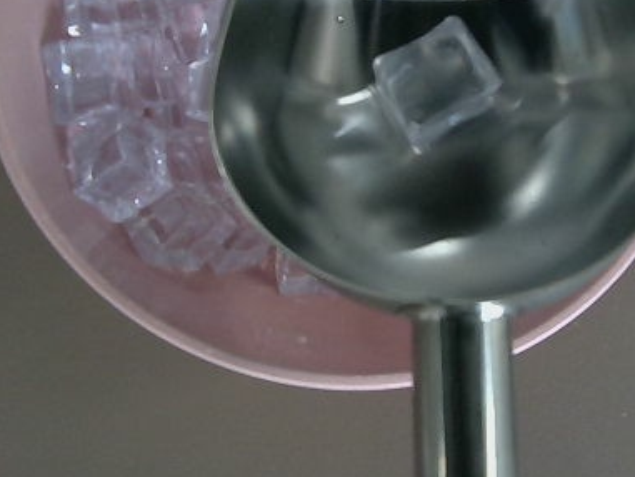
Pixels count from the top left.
distance from camera to the scoop near (447,122)? Answer in m. Digits only. 0.136
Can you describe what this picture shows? A shiny metal scoop holding a clear cube is over a round pink container with more clear cubes inside, on a plain grey-brown surface.
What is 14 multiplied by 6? 14 multiplied by 6 is 84.
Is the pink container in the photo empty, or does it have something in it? It has a number of clear, ice-like cubes in it.
What distance separates the surface at (75,49) from the camera? Answer in m. Digits only. 0.229
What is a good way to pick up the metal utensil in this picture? Grip it firmly by its handle and keep it level so that nothing slides out.
How far do you reckon the surface at (175,459) is from the scoop near (447,122)? Answer in m. Digits only. 0.184
